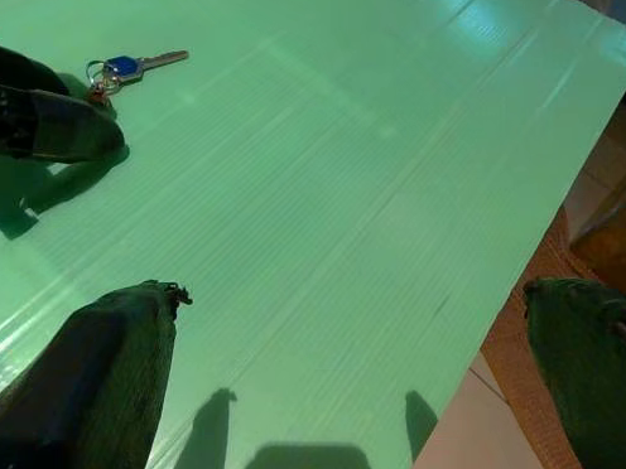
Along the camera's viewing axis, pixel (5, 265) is 0.203 m out.
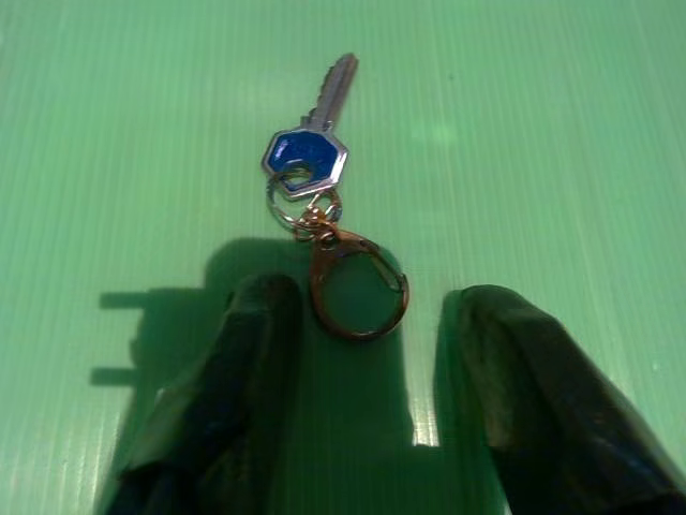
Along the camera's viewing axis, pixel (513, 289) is 0.112 m out.
